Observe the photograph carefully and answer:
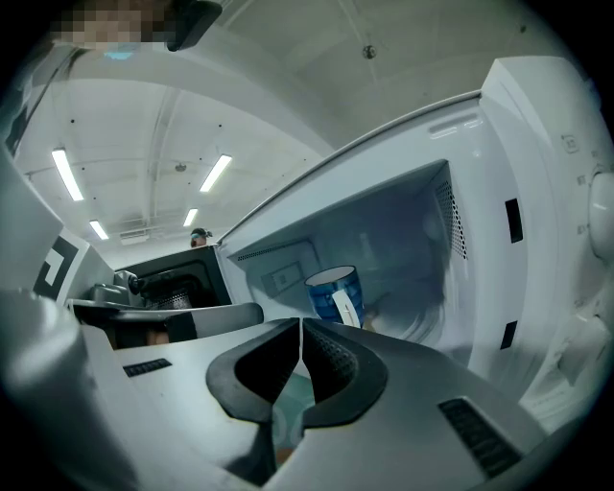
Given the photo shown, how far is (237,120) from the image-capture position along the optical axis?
2.029 metres

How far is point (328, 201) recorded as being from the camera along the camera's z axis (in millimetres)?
103

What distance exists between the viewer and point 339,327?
8.7 cm

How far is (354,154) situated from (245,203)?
19.192 feet

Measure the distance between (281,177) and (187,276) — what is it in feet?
16.663

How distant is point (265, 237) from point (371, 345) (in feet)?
0.440

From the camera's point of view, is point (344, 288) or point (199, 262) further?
point (199, 262)

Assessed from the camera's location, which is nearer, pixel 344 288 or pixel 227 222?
pixel 344 288

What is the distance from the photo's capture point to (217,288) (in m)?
0.212

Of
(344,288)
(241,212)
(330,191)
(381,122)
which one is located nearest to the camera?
(330,191)

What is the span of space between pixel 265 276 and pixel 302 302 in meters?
0.116

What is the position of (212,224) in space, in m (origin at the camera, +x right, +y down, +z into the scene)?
(-3.267, -0.759, 4.642)

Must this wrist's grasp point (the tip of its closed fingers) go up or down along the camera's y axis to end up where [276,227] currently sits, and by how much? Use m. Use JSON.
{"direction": "up", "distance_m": 0.071}

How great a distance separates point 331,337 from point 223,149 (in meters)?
3.747

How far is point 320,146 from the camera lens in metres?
1.681

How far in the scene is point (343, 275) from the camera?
19.3cm

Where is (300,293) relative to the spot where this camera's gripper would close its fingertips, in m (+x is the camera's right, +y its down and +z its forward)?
(-0.003, 0.068, 0.250)

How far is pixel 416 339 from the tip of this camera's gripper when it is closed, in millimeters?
152

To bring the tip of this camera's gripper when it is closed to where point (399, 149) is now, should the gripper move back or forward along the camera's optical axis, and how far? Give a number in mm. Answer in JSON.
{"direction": "back", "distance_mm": 39}

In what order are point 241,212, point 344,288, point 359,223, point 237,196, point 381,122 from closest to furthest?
point 344,288, point 359,223, point 381,122, point 237,196, point 241,212

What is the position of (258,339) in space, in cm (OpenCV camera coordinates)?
(-2.6, 5.2, 7.2)

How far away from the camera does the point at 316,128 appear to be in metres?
1.465

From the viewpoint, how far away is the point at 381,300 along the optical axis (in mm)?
259

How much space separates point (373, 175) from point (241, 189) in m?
5.072

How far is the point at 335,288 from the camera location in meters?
0.166

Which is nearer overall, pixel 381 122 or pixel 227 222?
pixel 381 122

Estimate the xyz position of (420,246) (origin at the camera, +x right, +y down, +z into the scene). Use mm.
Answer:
(250, 2, 265)
